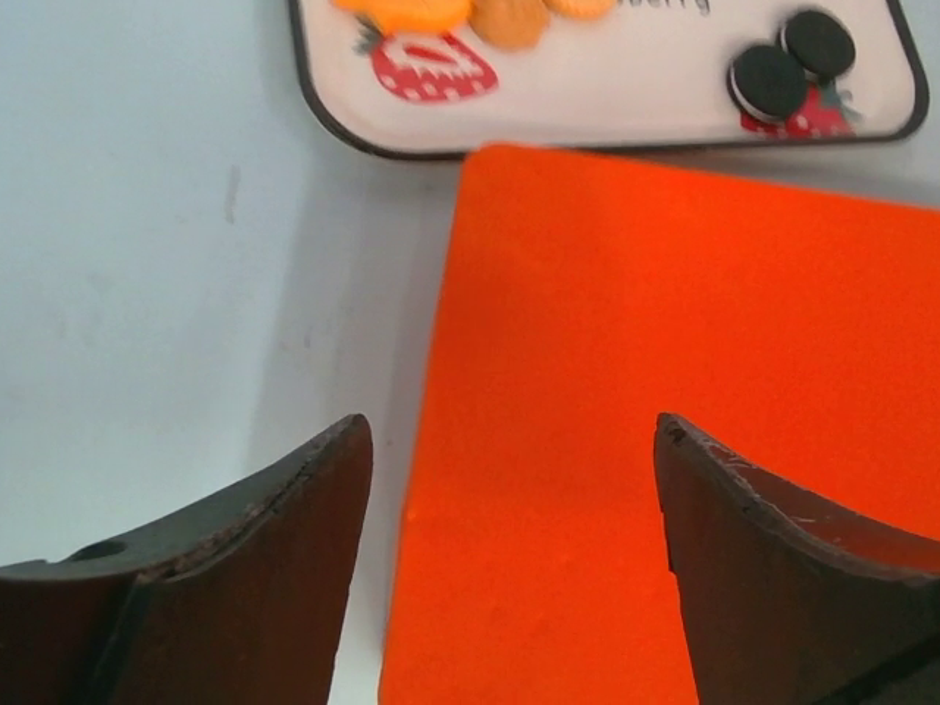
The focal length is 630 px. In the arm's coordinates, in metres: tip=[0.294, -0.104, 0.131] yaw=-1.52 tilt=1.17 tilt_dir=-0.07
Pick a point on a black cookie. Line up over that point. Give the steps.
Black cookie: pixel (768, 88)
Going straight down, the gripper lands at: (464, 457)
Gap right in the picture ≈ 0.171 m
Gap up in the picture ≈ 0.208 m
Picture right, in the arm's axes = (cos(yaw), sin(yaw)) = (cos(-1.52), sin(-1.52)) = (0.051, -0.999)
Picture up, in the arm's axes = (-sin(yaw), cos(yaw)) = (0.999, 0.051)
Move = gap right · picture right + gap up · picture up = 0.171 · (0.051, -0.999) + 0.208 · (0.999, 0.051) = (0.217, -0.160) m
New position = tip + move = (0.294, -0.104) + (0.217, -0.160) = (0.511, -0.264) m
Length of the move = √(0.217² + (-0.160)²) = 0.270 m
Already lined up (within 0.02 m)? 0.270 ≥ 0.02, so no
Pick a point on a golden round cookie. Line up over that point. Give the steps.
Golden round cookie: pixel (517, 35)
Going straight down, the gripper lands at: (464, 457)
Gap right in the picture ≈ 0.031 m
Gap up in the picture ≈ 0.214 m
Picture right, in the arm's axes = (cos(yaw), sin(yaw)) = (cos(-1.52), sin(-1.52)) = (0.051, -0.999)
Picture up, in the arm's axes = (-sin(yaw), cos(yaw)) = (0.999, 0.051)
Move = gap right · picture right + gap up · picture up = 0.031 · (0.051, -0.999) + 0.214 · (0.999, 0.051) = (0.215, -0.020) m
New position = tip + move = (0.294, -0.104) + (0.215, -0.020) = (0.509, -0.124) m
Length of the move = √(0.215² + (-0.020)²) = 0.216 m
Already lined up (within 0.02 m)? 0.216 ≥ 0.02, so no
